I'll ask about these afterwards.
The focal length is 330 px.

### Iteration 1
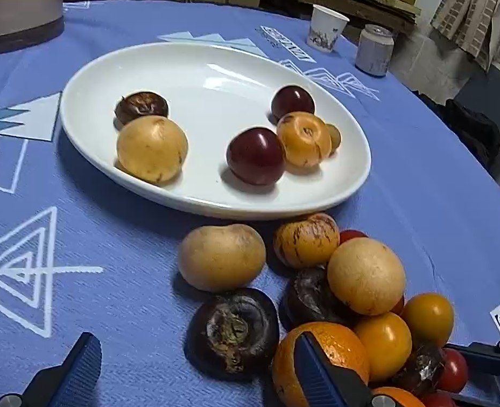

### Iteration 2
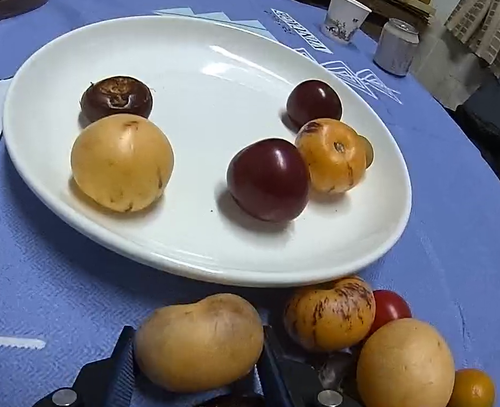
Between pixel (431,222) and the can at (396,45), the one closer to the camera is pixel (431,222).
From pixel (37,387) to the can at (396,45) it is 23.7 inches.
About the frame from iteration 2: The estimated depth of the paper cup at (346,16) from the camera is 19.0 inches.
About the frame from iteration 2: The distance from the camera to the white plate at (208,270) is 4.3 inches.
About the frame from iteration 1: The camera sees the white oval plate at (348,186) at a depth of 8.8 inches.
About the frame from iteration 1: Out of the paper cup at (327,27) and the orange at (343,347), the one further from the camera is the paper cup.
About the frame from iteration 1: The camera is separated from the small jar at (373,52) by 21.4 inches.
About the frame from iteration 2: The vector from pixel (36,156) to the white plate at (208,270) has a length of 3.7 inches.
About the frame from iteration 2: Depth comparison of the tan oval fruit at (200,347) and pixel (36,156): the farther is pixel (36,156).
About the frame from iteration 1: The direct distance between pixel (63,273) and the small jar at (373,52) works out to 23.8 inches.
